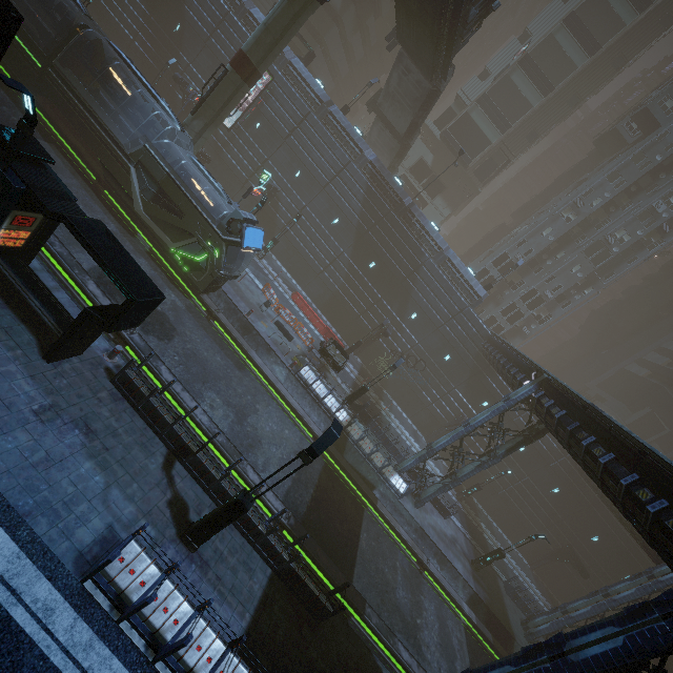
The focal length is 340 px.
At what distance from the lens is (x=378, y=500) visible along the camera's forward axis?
818 inches

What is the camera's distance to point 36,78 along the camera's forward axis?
719 inches

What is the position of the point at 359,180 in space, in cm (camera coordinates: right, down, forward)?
(218, -1504, 3241)

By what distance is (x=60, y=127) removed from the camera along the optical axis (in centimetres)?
1942

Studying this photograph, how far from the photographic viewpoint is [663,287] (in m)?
52.5

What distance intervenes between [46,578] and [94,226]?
8.53 meters

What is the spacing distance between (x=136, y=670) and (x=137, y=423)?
242 inches

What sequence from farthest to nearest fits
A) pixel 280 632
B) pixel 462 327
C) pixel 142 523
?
pixel 462 327, pixel 280 632, pixel 142 523

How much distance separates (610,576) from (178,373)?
4799 centimetres

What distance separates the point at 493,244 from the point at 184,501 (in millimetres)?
58562

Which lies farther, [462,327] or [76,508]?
[462,327]

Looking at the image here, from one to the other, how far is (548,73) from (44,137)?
52850 millimetres

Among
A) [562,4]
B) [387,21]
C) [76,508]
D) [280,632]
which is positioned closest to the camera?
[76,508]

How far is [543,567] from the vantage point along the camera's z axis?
121 ft

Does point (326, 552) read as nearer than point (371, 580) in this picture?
Yes

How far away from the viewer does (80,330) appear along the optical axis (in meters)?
9.56

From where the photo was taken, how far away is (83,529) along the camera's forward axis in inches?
319

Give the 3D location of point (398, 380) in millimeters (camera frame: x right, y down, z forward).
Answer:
(6547, 4644, 35812)

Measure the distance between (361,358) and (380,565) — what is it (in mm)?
20639

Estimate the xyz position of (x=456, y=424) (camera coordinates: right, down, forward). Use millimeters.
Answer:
(12154, 8864, 33969)

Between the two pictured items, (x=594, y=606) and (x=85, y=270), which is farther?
(x=594, y=606)

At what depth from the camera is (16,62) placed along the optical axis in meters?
18.4

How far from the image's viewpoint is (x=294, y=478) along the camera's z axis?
17.1 m
